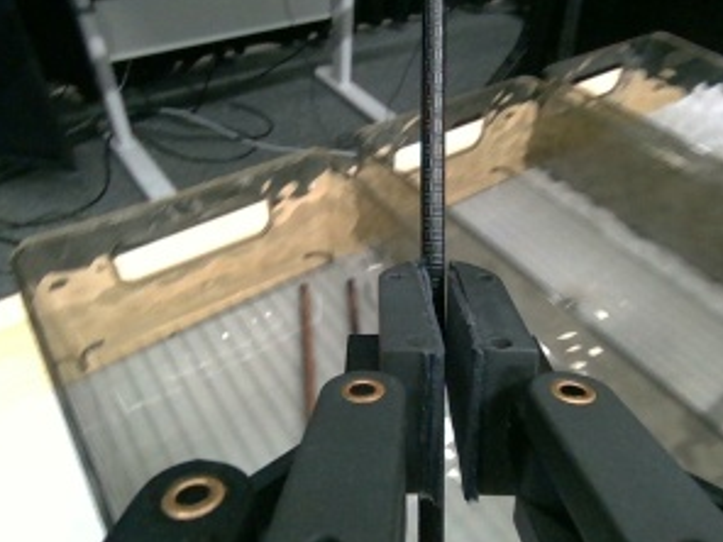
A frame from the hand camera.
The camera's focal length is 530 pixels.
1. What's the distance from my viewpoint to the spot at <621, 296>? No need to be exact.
324 mm.
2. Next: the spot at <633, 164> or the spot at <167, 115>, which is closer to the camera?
The spot at <633, 164>.
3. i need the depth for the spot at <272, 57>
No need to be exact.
1911 mm.
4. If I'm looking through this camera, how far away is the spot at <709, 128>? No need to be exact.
436 mm.
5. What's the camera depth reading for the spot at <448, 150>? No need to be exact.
368 mm.
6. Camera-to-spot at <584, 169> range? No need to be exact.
369 mm.
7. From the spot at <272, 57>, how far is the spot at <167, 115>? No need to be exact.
495 mm.
